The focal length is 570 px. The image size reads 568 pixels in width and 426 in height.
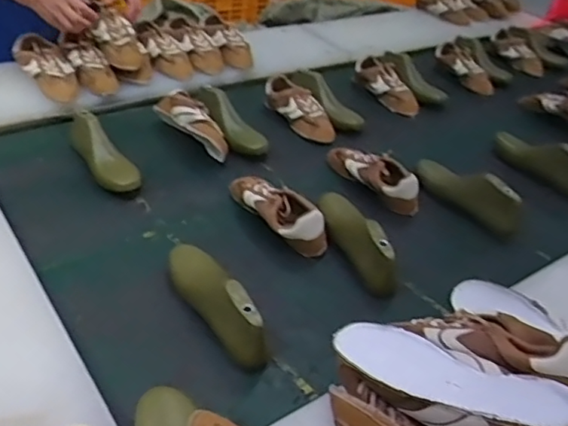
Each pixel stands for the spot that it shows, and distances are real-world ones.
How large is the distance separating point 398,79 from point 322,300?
888 millimetres

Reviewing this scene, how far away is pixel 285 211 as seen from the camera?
0.983m

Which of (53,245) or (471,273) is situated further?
(471,273)

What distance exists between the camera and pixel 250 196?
1000mm

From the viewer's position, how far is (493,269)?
1056 millimetres

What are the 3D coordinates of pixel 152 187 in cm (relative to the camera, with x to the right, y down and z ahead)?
(-24.5, -4.8, 106.9)

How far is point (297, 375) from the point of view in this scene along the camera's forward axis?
764 millimetres

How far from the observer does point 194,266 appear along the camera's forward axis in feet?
2.833

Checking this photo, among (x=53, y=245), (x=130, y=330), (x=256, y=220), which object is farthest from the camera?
(x=256, y=220)

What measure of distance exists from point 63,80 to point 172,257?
55.9 centimetres

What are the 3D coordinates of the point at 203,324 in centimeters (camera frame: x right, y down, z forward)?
(-11.1, 15.4, 79.5)

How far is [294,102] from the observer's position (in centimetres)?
134.1

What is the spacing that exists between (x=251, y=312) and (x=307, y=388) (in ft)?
0.406

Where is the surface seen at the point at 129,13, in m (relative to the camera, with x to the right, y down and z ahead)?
(-0.361, -0.469, 1.345)

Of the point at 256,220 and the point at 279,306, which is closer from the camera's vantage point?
the point at 279,306

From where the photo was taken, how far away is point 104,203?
1.007 meters

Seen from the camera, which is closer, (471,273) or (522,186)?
(471,273)

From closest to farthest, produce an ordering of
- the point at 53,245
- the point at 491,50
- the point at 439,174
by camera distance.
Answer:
1. the point at 53,245
2. the point at 439,174
3. the point at 491,50

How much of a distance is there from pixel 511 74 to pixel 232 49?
987 mm

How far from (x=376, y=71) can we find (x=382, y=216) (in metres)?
0.599

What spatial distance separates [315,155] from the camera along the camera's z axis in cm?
124.4

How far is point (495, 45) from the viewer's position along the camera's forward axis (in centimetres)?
205.6

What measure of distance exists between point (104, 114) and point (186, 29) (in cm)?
37.8
